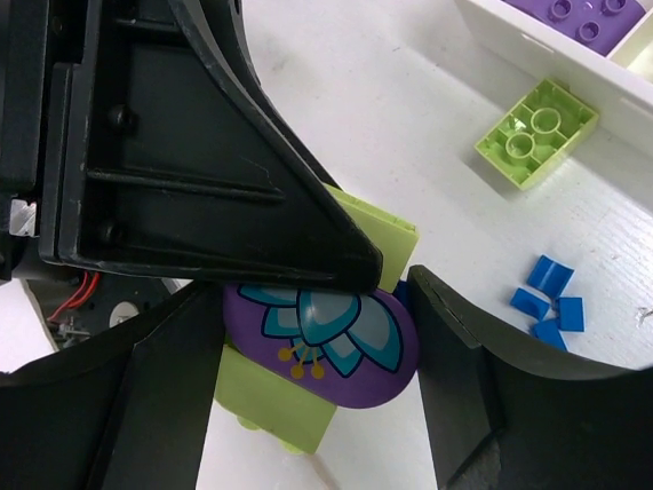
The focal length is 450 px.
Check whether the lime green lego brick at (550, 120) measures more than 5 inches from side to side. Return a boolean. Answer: false
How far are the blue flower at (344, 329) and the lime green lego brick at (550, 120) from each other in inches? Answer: 6.1 inches
